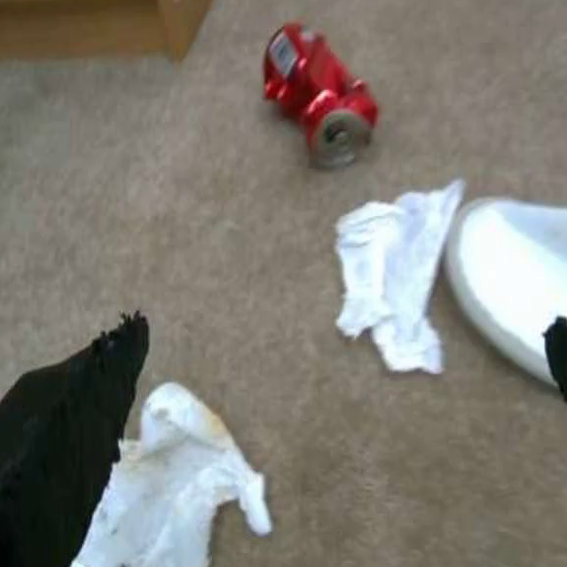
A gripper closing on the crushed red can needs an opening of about 6.9 cm.
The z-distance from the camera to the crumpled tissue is 27.1 cm.
